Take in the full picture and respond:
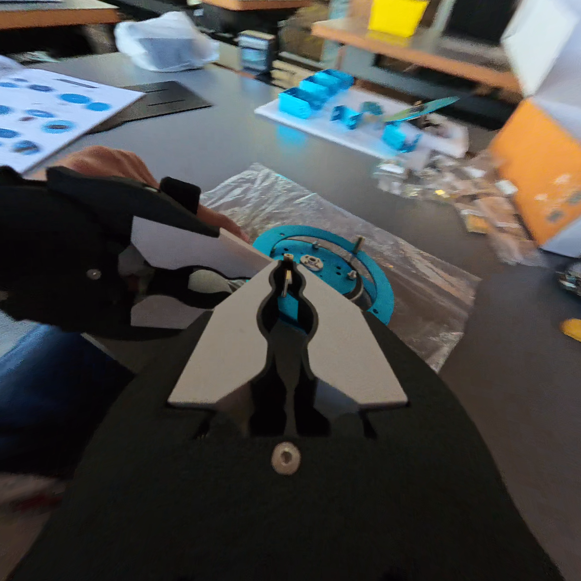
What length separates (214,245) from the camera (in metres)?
0.136

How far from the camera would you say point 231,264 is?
143mm

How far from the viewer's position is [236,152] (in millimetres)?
358

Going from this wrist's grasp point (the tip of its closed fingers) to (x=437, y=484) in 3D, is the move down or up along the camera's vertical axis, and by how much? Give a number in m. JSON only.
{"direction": "down", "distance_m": 0.052}

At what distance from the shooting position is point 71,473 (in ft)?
0.916

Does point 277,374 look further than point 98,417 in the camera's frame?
No

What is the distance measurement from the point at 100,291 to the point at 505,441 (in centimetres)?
27.9

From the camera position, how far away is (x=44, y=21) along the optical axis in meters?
0.684

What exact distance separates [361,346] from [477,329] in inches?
8.29

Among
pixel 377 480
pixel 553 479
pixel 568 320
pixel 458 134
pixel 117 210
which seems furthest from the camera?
pixel 458 134

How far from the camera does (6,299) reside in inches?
4.71

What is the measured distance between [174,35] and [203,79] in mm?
88

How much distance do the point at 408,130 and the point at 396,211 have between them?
8.80 inches

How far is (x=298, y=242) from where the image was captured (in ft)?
0.728

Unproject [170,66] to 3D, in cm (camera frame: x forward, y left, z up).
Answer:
(50.7, 25.0, 46.6)

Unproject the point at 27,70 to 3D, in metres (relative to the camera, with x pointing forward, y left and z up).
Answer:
(0.419, 0.453, 0.378)

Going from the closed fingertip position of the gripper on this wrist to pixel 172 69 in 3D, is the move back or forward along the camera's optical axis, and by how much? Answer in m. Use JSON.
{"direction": "forward", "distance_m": 0.358}

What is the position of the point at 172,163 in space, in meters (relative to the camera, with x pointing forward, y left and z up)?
(0.323, 0.157, 0.168)

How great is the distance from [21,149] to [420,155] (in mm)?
565

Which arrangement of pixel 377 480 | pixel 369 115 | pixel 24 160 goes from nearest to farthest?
pixel 377 480 < pixel 24 160 < pixel 369 115

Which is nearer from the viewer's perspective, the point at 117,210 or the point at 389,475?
the point at 389,475

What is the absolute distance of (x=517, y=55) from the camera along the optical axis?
46.9 cm

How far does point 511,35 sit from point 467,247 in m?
0.585

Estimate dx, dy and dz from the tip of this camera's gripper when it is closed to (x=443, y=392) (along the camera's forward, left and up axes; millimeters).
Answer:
(-86, -42, -43)

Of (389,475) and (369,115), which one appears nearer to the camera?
(389,475)

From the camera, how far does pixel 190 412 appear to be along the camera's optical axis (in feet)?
0.204

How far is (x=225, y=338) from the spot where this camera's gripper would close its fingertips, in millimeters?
79
